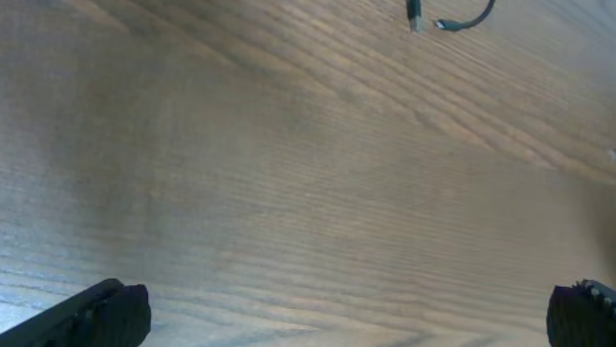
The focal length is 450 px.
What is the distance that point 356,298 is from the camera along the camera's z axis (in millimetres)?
356

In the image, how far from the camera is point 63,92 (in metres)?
0.284

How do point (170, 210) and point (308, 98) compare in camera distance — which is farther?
point (308, 98)

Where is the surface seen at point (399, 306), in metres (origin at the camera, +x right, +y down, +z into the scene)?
(0.077, 0.111, 0.372)

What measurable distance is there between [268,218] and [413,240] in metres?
0.134

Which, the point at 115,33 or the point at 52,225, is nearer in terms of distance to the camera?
the point at 52,225

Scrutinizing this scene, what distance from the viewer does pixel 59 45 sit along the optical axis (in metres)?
0.285

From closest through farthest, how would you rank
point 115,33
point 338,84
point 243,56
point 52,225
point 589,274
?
point 52,225, point 115,33, point 243,56, point 338,84, point 589,274

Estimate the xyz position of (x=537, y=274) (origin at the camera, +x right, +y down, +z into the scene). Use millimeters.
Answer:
(238, 106, 446)

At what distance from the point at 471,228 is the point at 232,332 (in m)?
0.235

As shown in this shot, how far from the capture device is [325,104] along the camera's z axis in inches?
14.16

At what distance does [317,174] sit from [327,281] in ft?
0.270

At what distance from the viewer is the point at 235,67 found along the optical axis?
331 mm

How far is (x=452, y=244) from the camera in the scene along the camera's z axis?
401mm

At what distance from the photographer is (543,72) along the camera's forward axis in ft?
1.582

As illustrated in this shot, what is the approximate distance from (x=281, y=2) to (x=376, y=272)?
23.1cm

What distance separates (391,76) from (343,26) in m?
0.061

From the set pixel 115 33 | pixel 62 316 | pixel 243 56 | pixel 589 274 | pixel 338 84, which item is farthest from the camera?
pixel 589 274

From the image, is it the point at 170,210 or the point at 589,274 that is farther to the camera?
the point at 589,274

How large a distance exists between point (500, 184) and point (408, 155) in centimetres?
11.8

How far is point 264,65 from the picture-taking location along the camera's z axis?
340 millimetres

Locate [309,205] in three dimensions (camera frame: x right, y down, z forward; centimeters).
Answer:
(0.2, 2.4, 34.6)

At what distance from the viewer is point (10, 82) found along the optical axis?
27.3 cm
